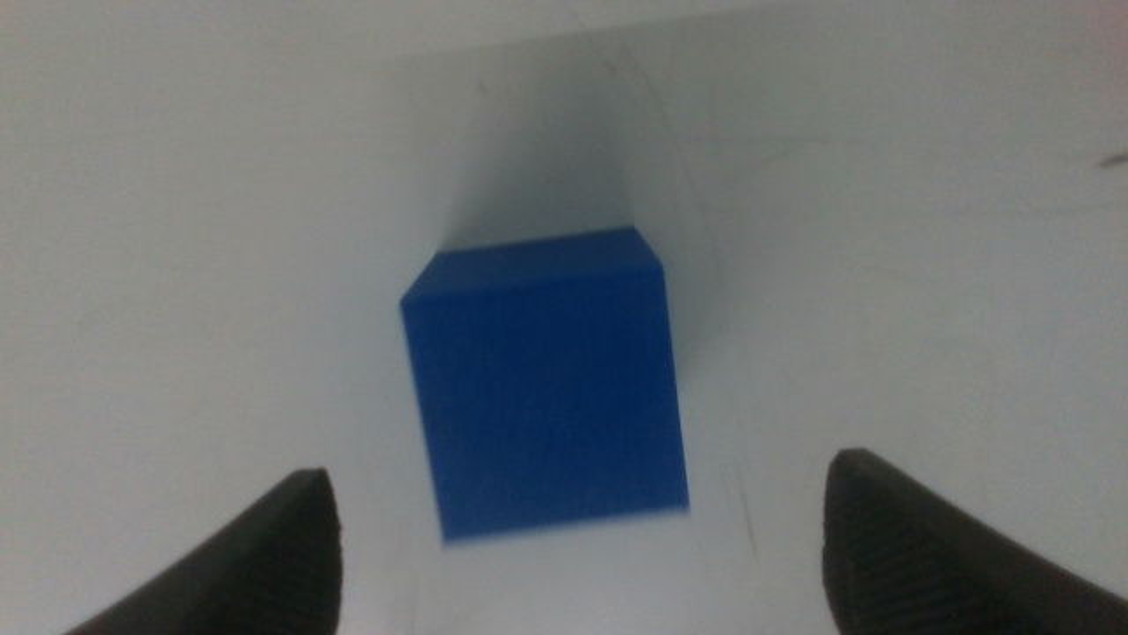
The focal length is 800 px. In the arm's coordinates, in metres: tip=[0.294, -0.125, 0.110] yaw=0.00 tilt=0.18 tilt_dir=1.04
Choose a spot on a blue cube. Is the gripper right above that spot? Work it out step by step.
Blue cube: at (549, 388)
Spot straight below the gripper: (571, 455)
Error right in the picture ~ -0.003 m
Error up in the picture ~ 0.013 m
Picture right, in the arm's axes = (cos(yaw), sin(yaw)) = (cos(0.00), sin(0.00)) = (1.000, 0.000)
Picture up, in the arm's axes = (-sin(yaw), cos(yaw)) = (0.000, 1.000)
Move = error right * picture right + error up * picture up = -0.003 * (1.000, 0.000) + 0.013 * (0.000, 1.000) = (-0.003, 0.013) m
Goal = tip + move = (0.294, -0.125) + (-0.003, 0.013) = (0.291, -0.112) m
Distance to move = sqrt((-0.003)**2 + 0.013**2) = 0.013 m
Lined up (within 0.02 m)? 0.013 < 0.02, so yes
